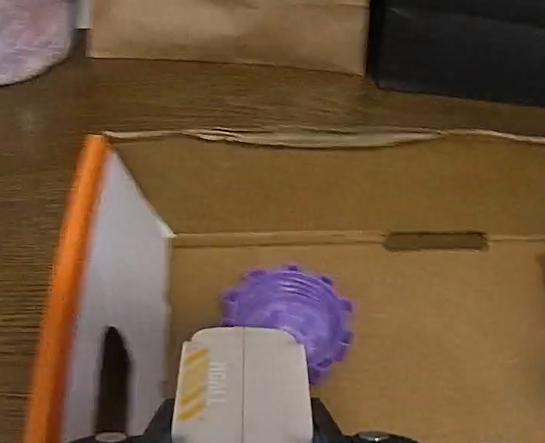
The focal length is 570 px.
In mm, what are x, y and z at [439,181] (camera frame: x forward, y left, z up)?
(270, -81, 20)

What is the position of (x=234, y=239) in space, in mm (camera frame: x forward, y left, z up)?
(279, 19, -9)

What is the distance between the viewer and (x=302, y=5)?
383mm

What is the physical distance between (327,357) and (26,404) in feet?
0.419

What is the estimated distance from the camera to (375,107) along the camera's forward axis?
38.5 centimetres

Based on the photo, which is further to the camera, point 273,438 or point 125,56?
point 125,56

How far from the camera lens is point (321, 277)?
242mm

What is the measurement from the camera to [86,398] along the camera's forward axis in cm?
16.2

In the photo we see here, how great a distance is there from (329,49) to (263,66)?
0.050 m

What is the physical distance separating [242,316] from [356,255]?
0.078 meters

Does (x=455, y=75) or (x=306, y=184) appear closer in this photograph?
(x=306, y=184)

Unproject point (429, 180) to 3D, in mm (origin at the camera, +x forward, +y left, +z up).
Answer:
(269, -76, 21)

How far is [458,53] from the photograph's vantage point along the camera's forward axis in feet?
1.246

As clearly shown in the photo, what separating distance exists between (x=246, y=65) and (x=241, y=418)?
0.332m

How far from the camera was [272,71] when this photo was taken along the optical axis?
40.7 centimetres

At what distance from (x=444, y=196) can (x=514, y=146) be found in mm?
44

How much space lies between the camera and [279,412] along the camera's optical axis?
12.2 centimetres

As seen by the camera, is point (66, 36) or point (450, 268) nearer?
point (450, 268)

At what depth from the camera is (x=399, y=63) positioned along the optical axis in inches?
15.28

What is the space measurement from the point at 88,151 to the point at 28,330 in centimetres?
9.0

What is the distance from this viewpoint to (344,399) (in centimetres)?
22.4

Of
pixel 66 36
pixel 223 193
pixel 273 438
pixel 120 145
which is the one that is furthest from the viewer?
pixel 66 36

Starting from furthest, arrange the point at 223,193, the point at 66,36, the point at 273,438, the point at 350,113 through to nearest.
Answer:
the point at 66,36, the point at 350,113, the point at 223,193, the point at 273,438
